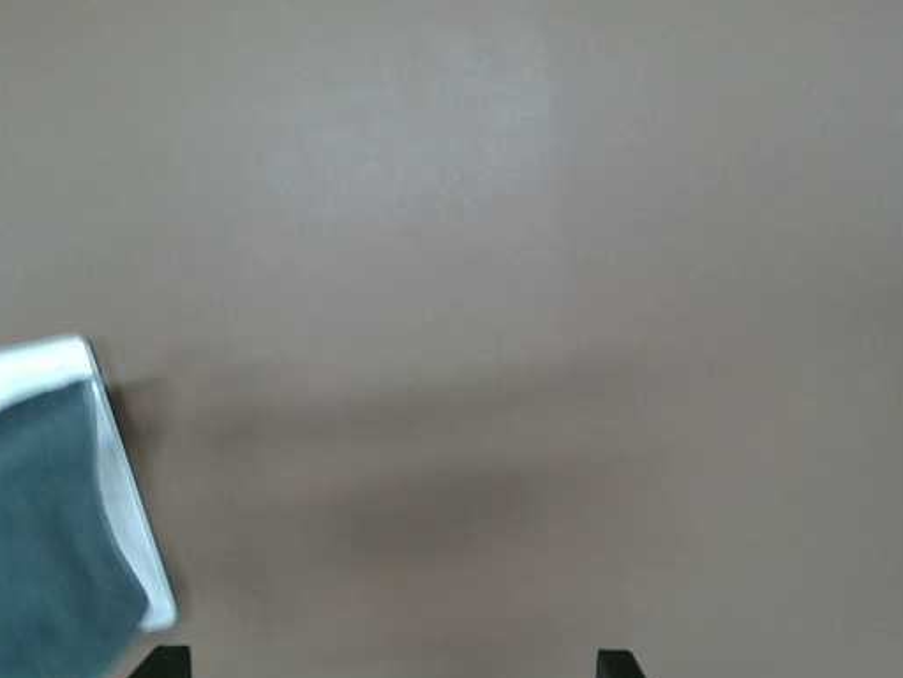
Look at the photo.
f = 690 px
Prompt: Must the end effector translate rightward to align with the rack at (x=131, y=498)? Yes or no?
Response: no

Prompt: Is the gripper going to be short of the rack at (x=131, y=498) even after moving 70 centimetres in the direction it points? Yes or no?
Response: no

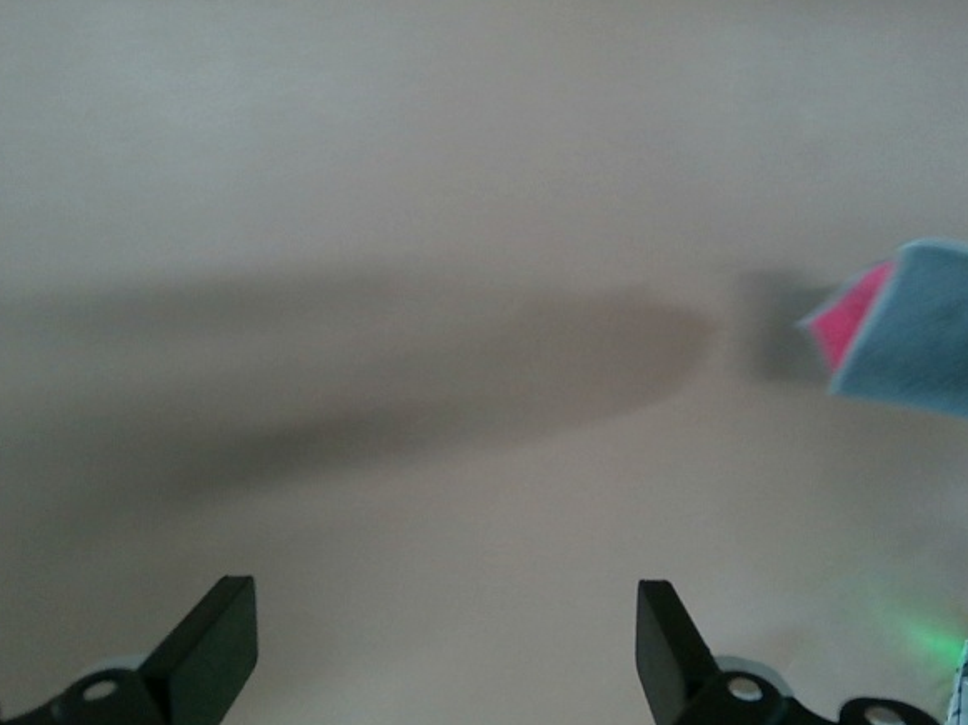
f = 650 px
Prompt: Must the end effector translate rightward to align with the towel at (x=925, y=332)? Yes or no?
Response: yes

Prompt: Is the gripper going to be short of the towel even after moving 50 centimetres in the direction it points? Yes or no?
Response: no

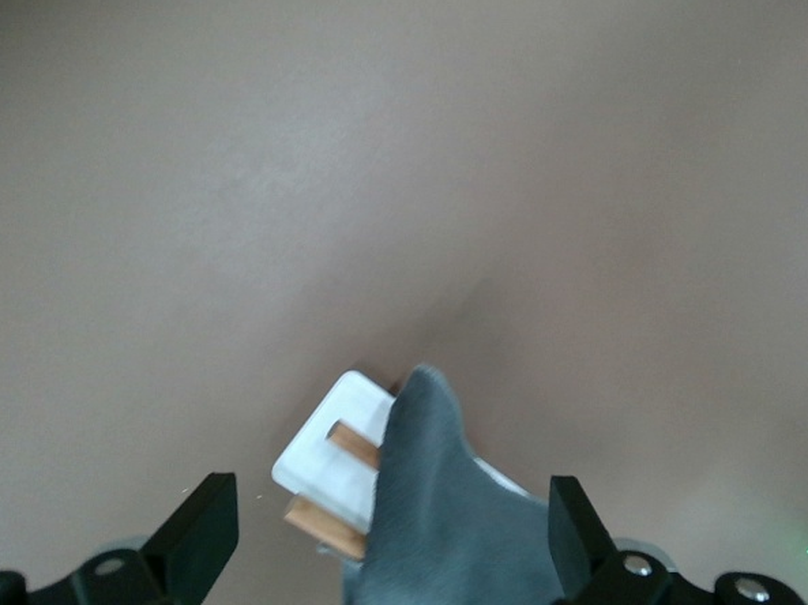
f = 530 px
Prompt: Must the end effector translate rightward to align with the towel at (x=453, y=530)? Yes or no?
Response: yes

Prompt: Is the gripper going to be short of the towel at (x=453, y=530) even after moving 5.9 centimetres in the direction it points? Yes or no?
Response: yes

